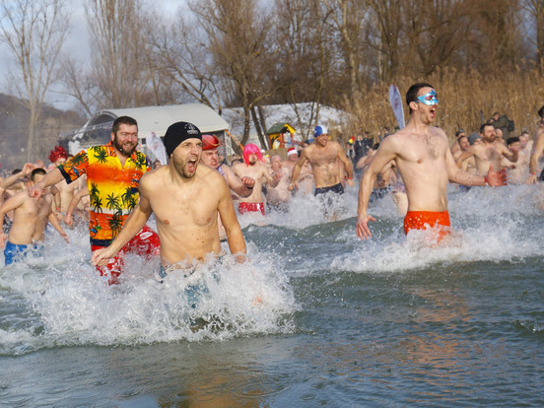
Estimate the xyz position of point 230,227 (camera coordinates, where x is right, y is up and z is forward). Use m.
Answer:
(-0.26, -0.15, 4.92)

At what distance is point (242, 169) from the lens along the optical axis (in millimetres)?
12501

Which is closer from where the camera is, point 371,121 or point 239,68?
point 371,121

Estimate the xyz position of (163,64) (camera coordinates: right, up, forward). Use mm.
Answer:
(-5183, 6636, 36959)

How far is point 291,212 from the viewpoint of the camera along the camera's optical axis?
12.9 m

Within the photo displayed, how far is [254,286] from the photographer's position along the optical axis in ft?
16.6

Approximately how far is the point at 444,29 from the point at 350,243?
23123mm

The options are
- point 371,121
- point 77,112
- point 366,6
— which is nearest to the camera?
point 371,121

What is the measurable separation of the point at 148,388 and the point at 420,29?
27774 mm

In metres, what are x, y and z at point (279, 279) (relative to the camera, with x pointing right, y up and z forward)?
(0.05, -0.54, 5.56)

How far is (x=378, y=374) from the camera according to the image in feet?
12.8

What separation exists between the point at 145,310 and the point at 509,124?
543 inches

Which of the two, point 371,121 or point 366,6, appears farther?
point 366,6

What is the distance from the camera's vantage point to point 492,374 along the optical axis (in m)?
3.77

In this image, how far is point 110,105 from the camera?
41045 millimetres

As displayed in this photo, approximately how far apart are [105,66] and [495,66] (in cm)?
2017

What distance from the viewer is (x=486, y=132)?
12365 millimetres

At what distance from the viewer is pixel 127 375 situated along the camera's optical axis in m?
4.31

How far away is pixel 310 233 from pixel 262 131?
28.5 metres

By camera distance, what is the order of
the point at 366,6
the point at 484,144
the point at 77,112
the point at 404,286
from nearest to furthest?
1. the point at 404,286
2. the point at 484,144
3. the point at 366,6
4. the point at 77,112

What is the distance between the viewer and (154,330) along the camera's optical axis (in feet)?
17.1

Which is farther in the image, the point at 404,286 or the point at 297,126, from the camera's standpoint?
the point at 297,126

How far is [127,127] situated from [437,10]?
26.3 m
